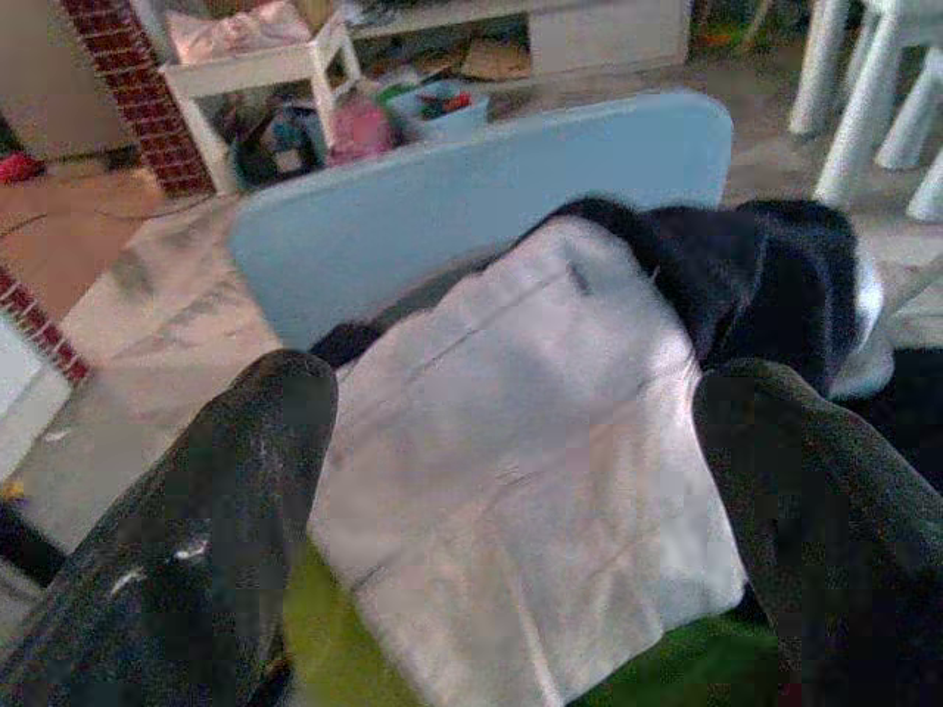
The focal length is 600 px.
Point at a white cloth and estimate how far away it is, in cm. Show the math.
Location: (516, 442)
Edges: (421, 313), (636, 653)
Apparent size = sqrt((636 - 421)**2 + (653 - 313)**2) = 402 px
Real size ~ 12.3 cm
Depth = focal length * real size / apparent size = 600 * 12.3 / 402 = 18.4 cm
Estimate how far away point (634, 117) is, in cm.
41.5
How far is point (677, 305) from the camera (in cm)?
18.7
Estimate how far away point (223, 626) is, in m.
0.064
